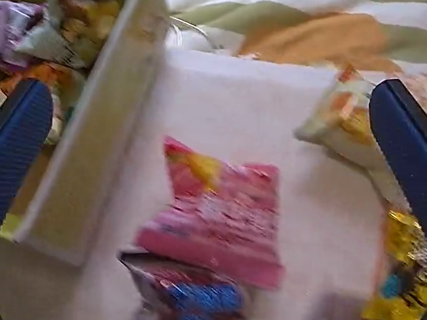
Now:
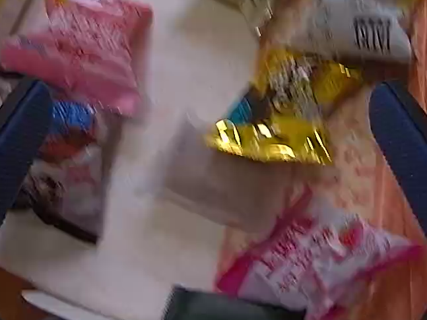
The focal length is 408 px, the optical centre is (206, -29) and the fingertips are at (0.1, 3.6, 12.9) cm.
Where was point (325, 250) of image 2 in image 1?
out of view
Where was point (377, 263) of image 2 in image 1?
out of view
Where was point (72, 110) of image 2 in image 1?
[224, 295]
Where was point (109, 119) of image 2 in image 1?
[251, 291]
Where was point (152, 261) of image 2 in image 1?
out of view
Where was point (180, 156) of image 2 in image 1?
out of view
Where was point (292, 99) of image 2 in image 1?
out of view
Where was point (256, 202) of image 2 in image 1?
out of view
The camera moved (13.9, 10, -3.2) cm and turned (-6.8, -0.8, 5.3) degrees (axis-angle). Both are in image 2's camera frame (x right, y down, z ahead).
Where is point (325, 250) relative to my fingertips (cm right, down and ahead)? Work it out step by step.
In image 1: out of view, so can't triangulate
Depth by eye ≈ 20.4 cm
Right of the camera ≈ 7.5 cm
Down from the camera ≈ 17.5 cm
From the fingertips = (right, down, depth) − fingertips = (7.5, 17.5, 20.4) − (0.1, 3.6, 12.9) = (7.4, 13.9, 7.5) cm
Would closing now pinch that exact spot? no
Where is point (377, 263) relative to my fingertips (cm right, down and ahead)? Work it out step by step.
In image 1: out of view, so can't triangulate
Depth by eye ≈ 17.9 cm
Right of the camera ≈ 10.1 cm
Down from the camera ≈ 17.3 cm
From the fingertips = (right, down, depth) − fingertips = (10.1, 17.3, 17.9) − (0.1, 3.6, 12.9) = (10.0, 13.7, 5.0) cm
Would closing now pinch that exact spot? no
